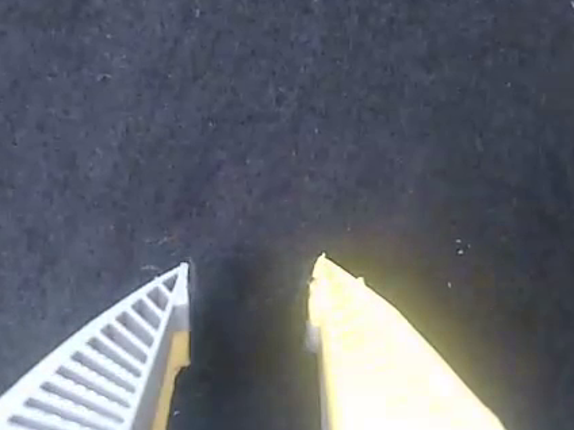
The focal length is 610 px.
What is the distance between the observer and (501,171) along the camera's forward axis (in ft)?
0.438

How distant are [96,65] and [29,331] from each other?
5.8 cm

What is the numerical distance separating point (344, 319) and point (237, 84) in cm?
5.6

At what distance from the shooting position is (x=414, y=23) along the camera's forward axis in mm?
136

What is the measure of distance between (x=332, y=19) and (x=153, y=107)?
4.4 centimetres

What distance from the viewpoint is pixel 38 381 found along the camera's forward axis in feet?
0.293

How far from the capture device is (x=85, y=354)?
95mm

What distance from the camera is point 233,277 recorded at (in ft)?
0.422

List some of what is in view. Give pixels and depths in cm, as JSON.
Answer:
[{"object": "black cloth", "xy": [278, 39], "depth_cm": 13.3}]

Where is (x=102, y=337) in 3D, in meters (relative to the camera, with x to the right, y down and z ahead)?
(-0.030, 0.020, 0.099)

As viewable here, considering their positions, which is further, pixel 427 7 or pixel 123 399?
pixel 427 7

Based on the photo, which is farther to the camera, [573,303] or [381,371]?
[573,303]

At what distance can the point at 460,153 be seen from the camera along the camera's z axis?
0.438 ft

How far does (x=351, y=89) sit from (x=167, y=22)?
43mm

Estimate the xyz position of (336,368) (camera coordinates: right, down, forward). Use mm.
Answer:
(7, 23, 95)

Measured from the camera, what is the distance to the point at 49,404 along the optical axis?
0.280 ft

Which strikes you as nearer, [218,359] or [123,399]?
[123,399]

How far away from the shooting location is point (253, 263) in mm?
129
